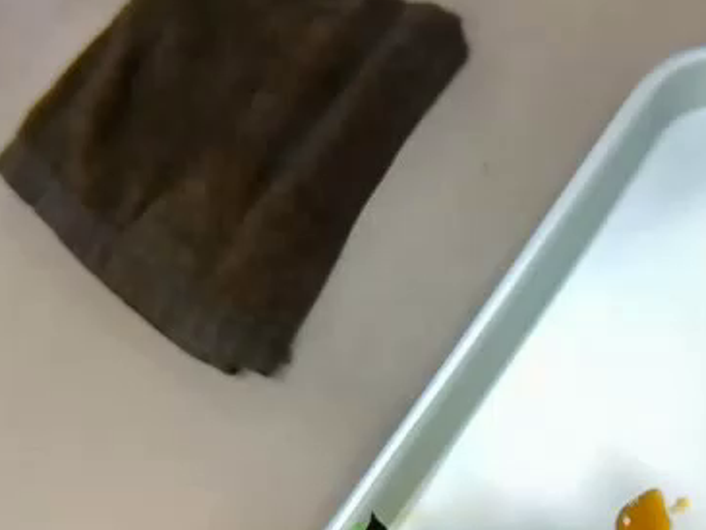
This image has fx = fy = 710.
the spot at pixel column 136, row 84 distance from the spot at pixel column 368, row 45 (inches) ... 4
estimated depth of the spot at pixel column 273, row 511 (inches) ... 9
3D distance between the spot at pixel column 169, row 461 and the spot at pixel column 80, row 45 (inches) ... 8
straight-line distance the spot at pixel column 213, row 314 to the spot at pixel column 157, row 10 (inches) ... 5
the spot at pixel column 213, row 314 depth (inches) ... 10
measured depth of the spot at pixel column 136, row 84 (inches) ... 11
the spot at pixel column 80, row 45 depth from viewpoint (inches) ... 12
